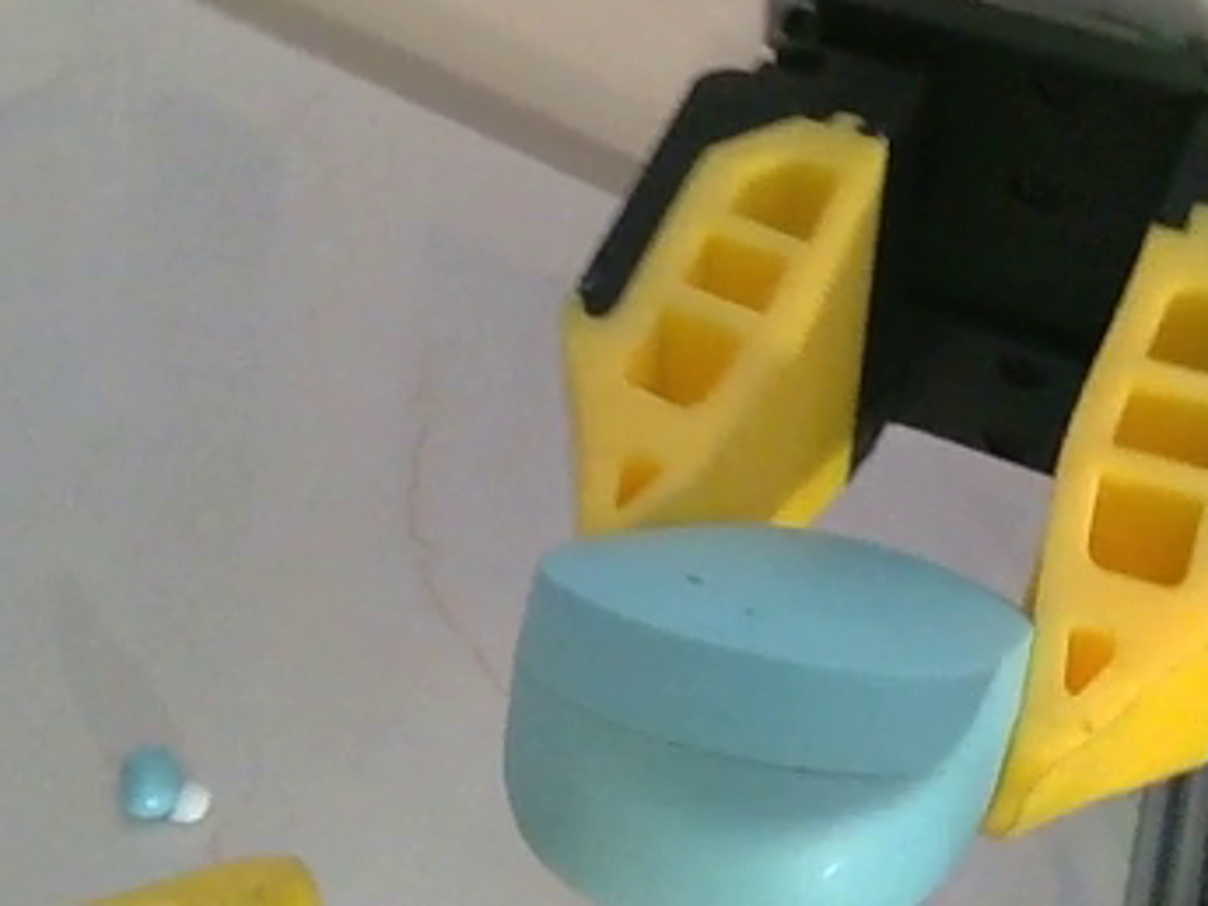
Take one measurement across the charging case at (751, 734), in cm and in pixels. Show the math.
Physical span ≈ 3.9 cm
Edges: (513, 687), (993, 783)
Span in the image = √((993 - 513)² + (783 - 687)²) = 490 px
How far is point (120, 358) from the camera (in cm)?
52.7
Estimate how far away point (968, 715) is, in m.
0.105
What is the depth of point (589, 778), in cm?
10.1
